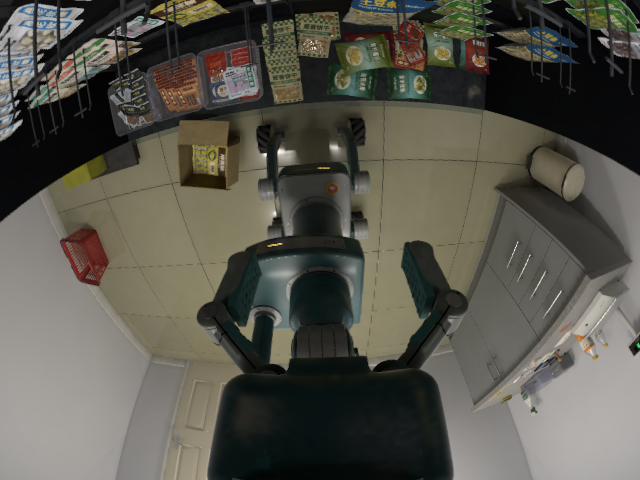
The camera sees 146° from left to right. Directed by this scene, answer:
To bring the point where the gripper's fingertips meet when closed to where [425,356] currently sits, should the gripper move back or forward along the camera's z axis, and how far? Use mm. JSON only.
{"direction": "back", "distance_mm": 50}

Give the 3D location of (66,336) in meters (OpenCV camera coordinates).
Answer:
(-2.153, 0.820, 1.231)

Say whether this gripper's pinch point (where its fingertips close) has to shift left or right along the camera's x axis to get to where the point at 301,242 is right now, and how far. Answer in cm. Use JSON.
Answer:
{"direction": "left", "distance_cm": 4.7}

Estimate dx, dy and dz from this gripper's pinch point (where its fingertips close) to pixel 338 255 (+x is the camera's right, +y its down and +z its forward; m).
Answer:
(0.035, 0.025, 0.424)

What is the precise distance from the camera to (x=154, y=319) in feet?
6.51

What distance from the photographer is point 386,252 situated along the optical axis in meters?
1.60

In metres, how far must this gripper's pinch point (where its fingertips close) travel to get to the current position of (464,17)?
0.69

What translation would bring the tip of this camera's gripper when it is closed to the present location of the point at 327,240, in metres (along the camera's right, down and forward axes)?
(0.012, -0.007, 0.455)

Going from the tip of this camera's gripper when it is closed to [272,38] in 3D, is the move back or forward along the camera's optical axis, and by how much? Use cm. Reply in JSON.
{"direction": "forward", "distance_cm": 28.2}

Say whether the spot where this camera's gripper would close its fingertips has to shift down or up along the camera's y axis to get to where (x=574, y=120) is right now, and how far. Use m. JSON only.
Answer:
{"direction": "up", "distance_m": 0.408}

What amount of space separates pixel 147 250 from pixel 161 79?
1217 millimetres

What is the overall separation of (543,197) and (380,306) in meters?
1.49

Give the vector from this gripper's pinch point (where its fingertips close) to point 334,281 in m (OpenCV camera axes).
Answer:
(0.027, 0.082, 0.424)

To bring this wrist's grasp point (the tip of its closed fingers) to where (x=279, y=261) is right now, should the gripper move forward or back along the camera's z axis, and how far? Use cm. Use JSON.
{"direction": "forward", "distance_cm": 42.7}

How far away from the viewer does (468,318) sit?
5.714 feet

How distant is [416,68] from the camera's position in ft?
2.79

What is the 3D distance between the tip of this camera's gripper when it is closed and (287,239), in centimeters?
46.9

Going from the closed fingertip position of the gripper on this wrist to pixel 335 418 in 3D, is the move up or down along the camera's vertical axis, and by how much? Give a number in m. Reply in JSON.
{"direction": "down", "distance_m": 0.030}

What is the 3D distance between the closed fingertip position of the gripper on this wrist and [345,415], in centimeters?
8.0

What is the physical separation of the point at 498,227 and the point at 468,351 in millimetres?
1054
